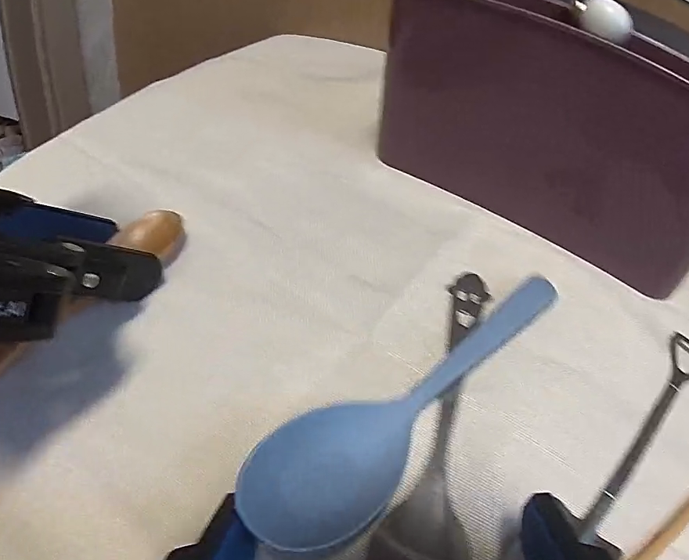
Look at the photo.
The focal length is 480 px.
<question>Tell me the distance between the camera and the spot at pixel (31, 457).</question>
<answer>around 12.3cm</answer>
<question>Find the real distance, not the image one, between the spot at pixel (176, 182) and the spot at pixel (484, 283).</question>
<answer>around 15.9cm</answer>
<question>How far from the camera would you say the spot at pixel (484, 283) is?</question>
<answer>around 19.2cm</answer>
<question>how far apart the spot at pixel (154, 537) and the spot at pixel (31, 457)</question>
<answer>around 5.2cm</answer>
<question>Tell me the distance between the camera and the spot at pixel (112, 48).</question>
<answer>around 61.6cm</answer>
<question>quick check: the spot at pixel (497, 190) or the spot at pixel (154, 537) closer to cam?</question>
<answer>the spot at pixel (154, 537)</answer>
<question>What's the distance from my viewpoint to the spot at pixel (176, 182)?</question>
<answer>around 23.7cm</answer>
